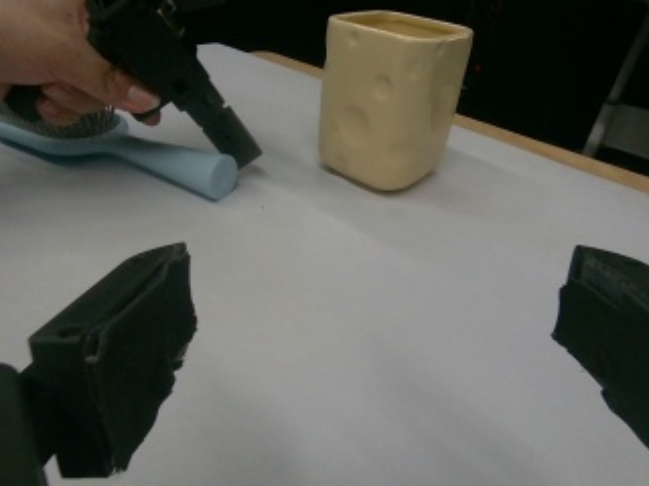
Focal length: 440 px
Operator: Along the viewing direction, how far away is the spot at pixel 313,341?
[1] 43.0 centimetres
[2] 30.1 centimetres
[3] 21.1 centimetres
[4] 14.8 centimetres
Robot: 3
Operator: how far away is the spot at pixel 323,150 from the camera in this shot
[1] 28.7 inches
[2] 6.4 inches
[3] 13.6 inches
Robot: 3
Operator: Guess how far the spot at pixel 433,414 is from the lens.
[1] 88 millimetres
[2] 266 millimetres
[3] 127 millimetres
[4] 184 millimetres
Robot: 4
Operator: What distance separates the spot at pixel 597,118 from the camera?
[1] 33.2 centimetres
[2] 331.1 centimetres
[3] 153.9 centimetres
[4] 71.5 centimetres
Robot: 3
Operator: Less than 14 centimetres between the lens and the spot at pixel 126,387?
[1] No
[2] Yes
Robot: 2
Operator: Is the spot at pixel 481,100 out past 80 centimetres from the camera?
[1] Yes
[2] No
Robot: 1
